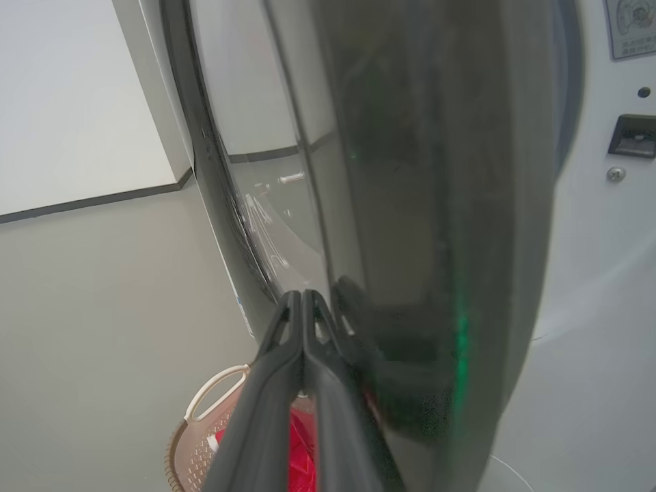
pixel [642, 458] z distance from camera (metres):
0.244
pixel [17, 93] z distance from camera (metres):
1.080
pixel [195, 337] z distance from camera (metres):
0.686
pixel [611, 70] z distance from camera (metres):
0.177
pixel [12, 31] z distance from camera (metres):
0.988
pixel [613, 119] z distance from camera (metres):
0.187
